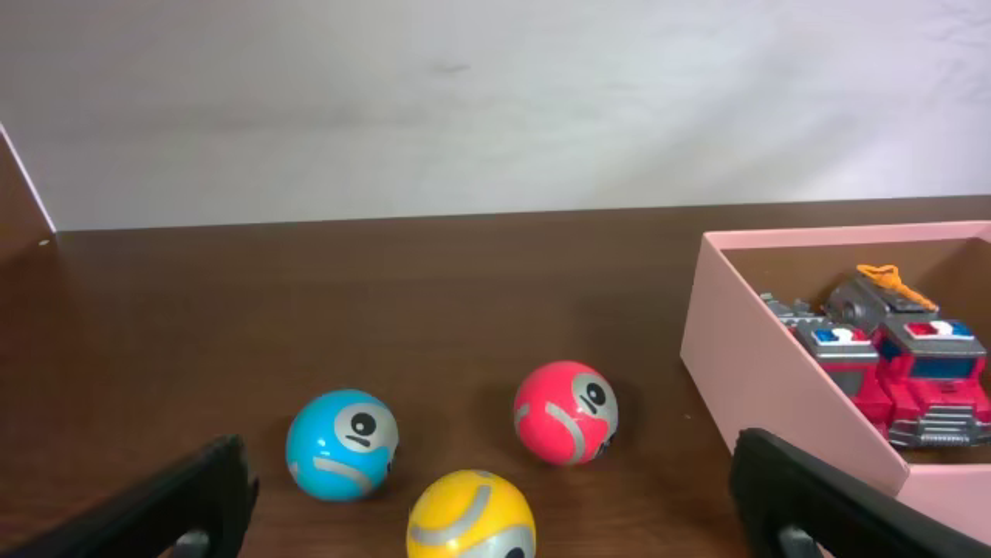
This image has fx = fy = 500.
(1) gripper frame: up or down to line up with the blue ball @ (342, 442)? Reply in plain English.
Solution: In the gripper frame, the vertical direction toward the blue ball @ (342, 442) is down.
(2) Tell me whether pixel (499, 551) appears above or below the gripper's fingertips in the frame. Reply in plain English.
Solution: Pixel (499, 551) appears below the gripper's fingertips in the frame.
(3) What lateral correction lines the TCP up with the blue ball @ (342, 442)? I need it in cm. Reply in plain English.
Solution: Laterally, the blue ball @ (342, 442) lies away from the gripper tips by 7.6 centimetres left.
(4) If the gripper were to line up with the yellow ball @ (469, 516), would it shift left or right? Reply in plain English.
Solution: Compared with the jaws, the yellow ball @ (469, 516) is off to the left.
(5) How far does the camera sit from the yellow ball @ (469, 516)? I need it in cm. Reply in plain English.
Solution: From the lens, the yellow ball @ (469, 516) is about 20.9 centimetres away.
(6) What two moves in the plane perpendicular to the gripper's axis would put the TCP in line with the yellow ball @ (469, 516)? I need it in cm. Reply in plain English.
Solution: In gripper coordinates, pointing the fingers straight at the yellow ball @ (469, 516) calls for a shift of 1.1 centimetres left and 10.9 centimetres down.
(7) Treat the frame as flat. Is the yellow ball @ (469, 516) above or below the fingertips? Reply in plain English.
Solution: In the frame, the yellow ball @ (469, 516) is below the fingertips.
